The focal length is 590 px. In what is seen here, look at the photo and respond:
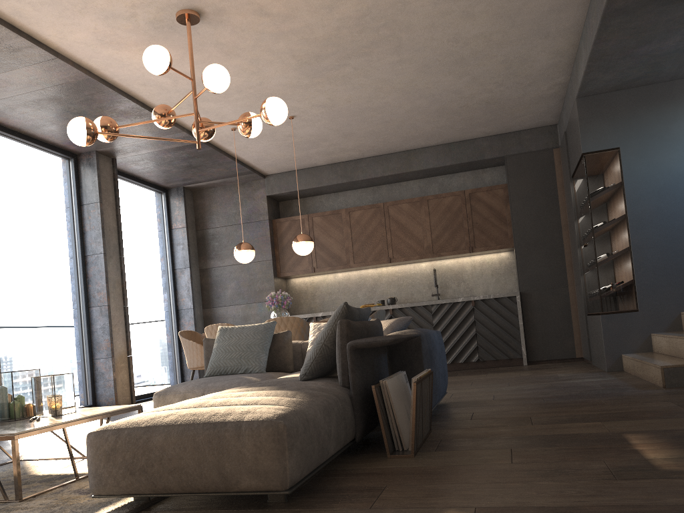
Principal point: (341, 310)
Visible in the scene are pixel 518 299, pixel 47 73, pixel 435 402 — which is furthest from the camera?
pixel 518 299

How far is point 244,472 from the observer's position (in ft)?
6.90

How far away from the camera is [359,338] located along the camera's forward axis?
10.2 feet

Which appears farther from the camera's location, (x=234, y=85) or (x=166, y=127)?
(x=234, y=85)

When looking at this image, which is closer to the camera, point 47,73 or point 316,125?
point 47,73

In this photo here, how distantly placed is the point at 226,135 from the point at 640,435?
561 cm

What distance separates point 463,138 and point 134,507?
22.2ft

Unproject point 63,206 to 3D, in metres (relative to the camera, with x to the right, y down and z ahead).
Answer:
(-3.14, -1.17, 6.64)

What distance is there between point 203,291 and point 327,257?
199 centimetres

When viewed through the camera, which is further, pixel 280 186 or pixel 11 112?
pixel 280 186

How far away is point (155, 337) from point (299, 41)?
4.73 metres

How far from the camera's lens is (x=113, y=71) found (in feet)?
16.7

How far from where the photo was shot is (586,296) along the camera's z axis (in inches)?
267

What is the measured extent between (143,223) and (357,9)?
15.6ft

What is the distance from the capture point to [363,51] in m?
5.14

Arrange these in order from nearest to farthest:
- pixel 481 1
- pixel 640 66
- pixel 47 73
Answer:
pixel 481 1, pixel 47 73, pixel 640 66

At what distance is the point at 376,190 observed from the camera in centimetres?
872

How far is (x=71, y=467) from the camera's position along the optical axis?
10.7ft

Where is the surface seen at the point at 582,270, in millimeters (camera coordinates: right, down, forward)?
(2777, -459, 6821)

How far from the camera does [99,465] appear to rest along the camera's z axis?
2270 millimetres

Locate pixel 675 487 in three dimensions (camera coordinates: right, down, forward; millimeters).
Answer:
(1108, 587, 1959)

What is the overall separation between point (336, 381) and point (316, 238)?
559 centimetres

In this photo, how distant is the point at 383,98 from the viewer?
6236 mm
